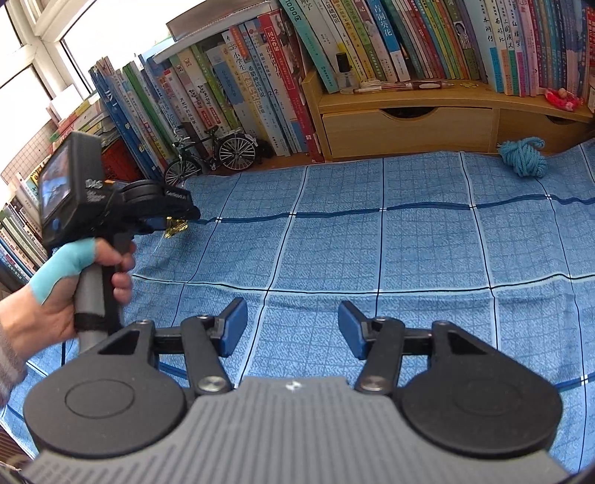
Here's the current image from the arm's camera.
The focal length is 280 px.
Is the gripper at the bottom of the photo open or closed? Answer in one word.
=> Open
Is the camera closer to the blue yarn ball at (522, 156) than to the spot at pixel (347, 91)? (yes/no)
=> yes
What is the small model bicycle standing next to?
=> The small model bicycle is standing next to a row of books.
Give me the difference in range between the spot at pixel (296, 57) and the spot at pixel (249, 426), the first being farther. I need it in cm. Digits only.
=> 26.1
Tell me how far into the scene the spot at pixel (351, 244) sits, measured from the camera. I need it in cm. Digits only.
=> 28.5
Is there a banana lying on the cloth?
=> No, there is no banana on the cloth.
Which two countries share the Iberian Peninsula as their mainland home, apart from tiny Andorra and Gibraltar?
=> Spain and Portugal share most of the Iberian Peninsula.
